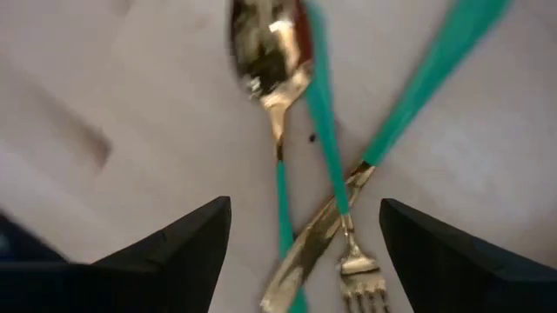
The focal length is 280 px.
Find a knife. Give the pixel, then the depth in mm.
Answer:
[392, 138], 145 mm

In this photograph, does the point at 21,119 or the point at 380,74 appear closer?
the point at 380,74

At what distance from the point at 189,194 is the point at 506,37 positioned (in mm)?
183

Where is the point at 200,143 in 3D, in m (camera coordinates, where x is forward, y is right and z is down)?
(0.161, -0.045, -0.009)

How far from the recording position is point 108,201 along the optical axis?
177mm

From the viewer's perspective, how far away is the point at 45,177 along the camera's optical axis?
0.179 m

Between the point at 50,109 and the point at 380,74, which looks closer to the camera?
the point at 380,74

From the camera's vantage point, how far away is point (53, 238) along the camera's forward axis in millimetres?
188

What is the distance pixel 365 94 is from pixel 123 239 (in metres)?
0.172

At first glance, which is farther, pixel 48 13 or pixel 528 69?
pixel 48 13

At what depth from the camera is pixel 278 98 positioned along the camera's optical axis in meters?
0.148

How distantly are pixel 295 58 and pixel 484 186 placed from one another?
11.8cm

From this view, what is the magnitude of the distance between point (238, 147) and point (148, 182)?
0.062 meters

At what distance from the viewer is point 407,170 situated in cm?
15.0

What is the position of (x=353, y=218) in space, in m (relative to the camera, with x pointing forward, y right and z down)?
(0.159, 0.042, 0.034)

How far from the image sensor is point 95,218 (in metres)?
0.180

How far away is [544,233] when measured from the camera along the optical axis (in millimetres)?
146

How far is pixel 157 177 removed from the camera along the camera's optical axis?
16.9 cm

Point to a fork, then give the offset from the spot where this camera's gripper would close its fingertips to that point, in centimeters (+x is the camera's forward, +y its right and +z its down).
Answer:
(353, 260), offset (5.4, 3.2, 4.1)

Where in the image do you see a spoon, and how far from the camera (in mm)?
(271, 60), 143 mm
